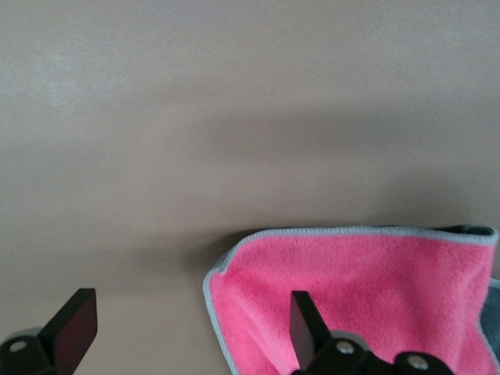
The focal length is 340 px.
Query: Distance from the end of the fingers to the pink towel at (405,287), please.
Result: 15.0 centimetres.
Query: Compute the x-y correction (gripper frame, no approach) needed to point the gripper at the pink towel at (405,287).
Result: Right 13.5 centimetres; down 2.4 centimetres.
